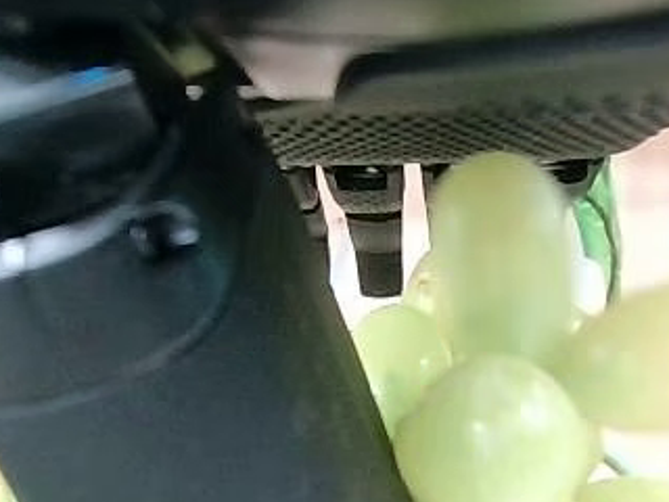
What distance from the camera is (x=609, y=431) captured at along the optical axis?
0.271 feet

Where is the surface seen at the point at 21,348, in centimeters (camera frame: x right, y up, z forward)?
(-2.7, -0.9, 5.7)

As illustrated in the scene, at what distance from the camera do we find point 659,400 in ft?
0.257

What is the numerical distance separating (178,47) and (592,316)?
0.206 ft

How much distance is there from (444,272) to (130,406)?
0.166 ft

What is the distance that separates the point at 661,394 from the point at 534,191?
0.032m

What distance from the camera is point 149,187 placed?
5.7 centimetres

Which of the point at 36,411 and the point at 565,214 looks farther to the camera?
the point at 565,214

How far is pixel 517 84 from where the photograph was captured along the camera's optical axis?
2.49 inches

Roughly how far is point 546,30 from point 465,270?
0.136 feet

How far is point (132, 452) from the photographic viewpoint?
0.060m

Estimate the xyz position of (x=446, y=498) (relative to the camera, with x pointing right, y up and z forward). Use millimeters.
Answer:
(14, -32, 78)

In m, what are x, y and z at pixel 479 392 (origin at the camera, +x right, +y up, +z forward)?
(0.018, -0.018, 0.077)

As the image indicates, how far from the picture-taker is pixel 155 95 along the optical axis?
2.31 inches

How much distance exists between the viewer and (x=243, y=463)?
6.2cm

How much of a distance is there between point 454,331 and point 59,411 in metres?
0.055

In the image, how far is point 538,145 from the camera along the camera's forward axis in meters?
0.084

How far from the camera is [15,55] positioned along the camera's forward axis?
0.059m

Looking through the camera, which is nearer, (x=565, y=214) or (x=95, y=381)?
(x=95, y=381)

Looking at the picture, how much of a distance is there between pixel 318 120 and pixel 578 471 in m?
0.055
